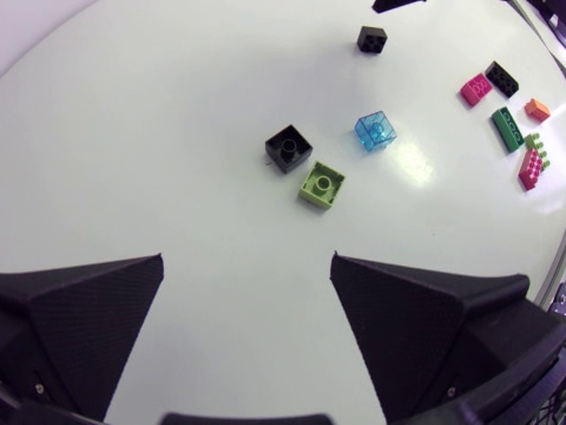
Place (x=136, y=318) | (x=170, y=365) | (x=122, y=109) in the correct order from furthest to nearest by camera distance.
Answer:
(x=122, y=109)
(x=170, y=365)
(x=136, y=318)

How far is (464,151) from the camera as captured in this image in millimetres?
275

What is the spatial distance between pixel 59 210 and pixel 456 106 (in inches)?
20.53

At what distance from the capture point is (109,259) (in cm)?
22.5

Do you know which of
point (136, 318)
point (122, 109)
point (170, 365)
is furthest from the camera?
point (122, 109)

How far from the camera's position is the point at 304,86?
10.91 inches

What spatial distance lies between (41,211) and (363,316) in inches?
13.73

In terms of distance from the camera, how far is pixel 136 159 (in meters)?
0.248

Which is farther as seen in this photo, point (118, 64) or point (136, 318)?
point (118, 64)

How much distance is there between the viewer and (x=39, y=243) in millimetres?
219

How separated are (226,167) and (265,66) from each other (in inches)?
5.29

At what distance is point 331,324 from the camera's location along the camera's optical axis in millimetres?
228

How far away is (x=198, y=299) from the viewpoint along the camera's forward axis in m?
0.225

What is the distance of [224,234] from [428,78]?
33.0 centimetres

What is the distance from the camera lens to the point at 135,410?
0.193 meters

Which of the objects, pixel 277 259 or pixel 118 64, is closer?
pixel 277 259

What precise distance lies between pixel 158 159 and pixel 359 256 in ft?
0.721

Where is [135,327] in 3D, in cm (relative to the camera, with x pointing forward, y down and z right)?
(8.1, 4.4, -5.2)

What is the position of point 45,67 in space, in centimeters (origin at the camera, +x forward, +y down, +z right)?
(27.3, -24.7, -40.4)

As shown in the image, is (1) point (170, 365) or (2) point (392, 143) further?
(2) point (392, 143)

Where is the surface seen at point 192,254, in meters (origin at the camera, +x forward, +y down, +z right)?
(0.233, 0.039, -0.081)

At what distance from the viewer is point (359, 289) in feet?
0.309

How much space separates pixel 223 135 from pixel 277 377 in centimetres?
24.2
